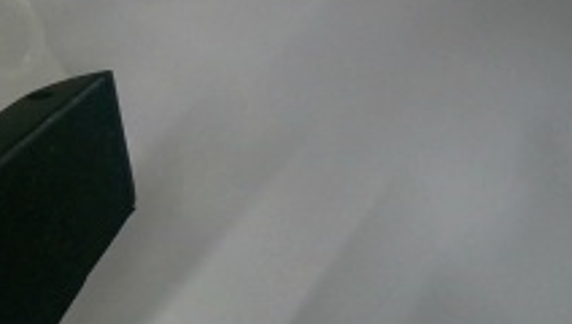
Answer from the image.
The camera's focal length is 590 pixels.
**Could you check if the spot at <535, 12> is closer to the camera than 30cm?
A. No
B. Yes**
B

